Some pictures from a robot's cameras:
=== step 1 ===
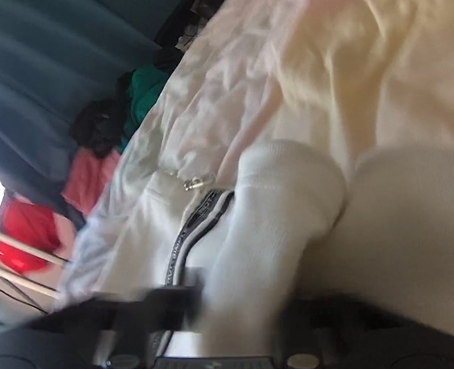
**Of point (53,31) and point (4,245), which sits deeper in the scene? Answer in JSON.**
{"answer": "point (53,31)"}

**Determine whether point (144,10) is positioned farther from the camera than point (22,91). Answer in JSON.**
{"answer": true}

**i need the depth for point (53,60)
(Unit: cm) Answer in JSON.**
{"answer_cm": 122.3}

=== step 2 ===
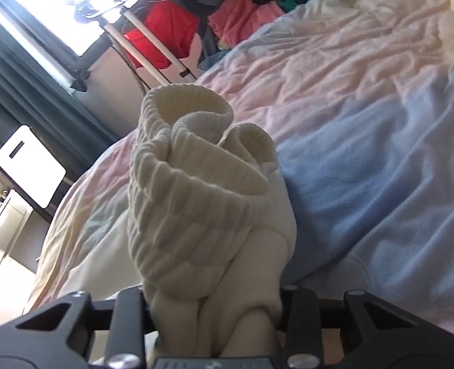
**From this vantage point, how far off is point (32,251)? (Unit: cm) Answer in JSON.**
{"answer_cm": 149.5}

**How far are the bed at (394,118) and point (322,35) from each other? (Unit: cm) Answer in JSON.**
{"answer_cm": 27.7}

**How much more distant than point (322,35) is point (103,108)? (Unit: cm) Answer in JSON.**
{"answer_cm": 131.4}

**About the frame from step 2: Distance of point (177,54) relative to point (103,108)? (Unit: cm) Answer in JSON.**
{"answer_cm": 72.9}

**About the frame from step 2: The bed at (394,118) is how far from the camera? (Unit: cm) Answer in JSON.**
{"answer_cm": 25.3}

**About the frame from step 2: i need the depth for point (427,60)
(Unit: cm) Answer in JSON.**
{"answer_cm": 27.5}

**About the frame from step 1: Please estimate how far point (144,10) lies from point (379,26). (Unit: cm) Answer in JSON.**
{"answer_cm": 153.1}

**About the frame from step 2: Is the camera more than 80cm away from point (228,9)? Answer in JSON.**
{"answer": true}

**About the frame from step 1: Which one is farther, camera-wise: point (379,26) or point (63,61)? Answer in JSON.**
{"answer": "point (63,61)"}

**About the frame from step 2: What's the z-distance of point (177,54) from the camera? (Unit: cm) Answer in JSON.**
{"answer_cm": 129.6}

